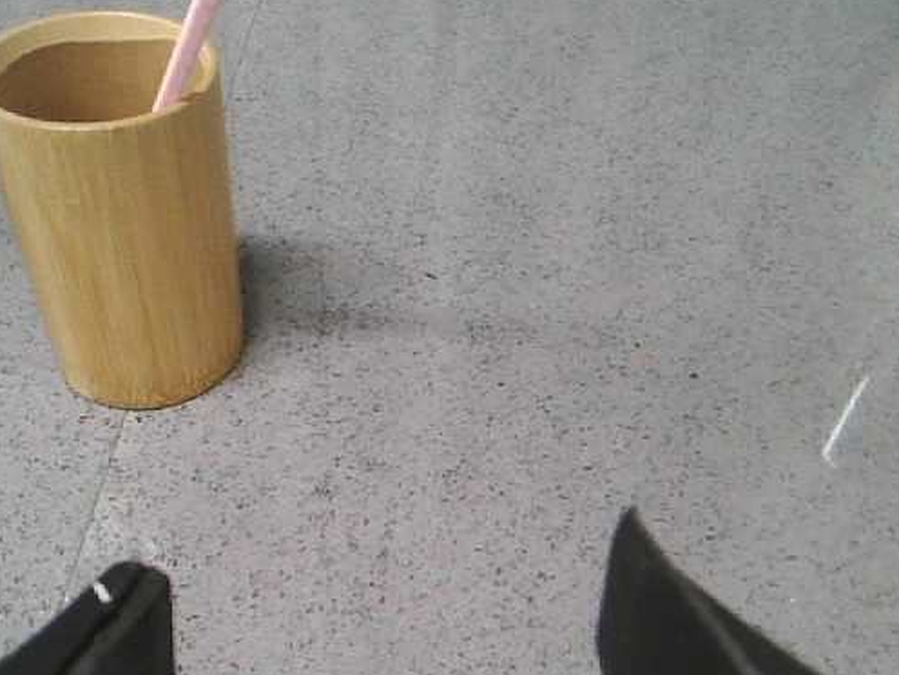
- the bamboo holder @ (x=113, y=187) lateral side vs the fingertips: left
- the bamboo holder camera depth: 29cm
